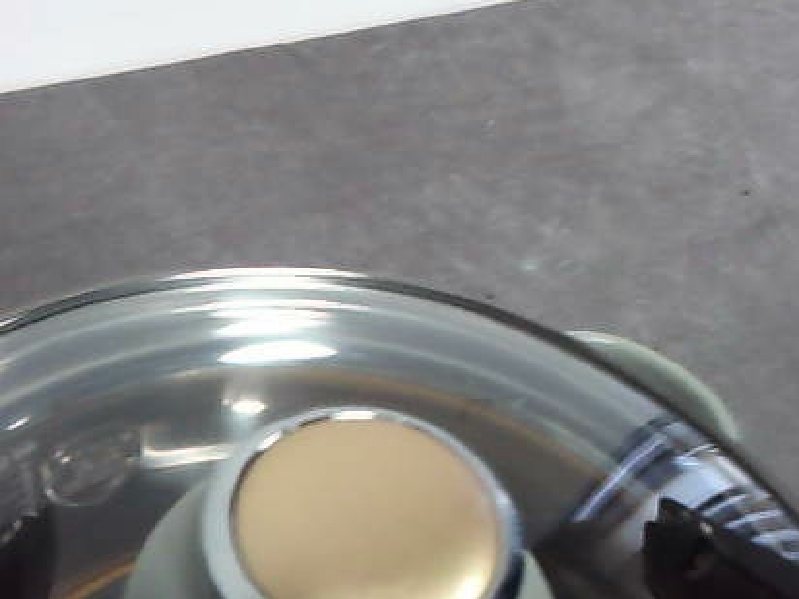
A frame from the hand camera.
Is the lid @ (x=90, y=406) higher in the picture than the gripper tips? yes
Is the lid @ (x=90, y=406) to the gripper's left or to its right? left
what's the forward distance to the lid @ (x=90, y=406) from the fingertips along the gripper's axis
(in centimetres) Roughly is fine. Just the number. 9
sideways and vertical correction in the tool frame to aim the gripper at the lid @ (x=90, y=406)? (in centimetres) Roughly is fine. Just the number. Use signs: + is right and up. [-7, -2]
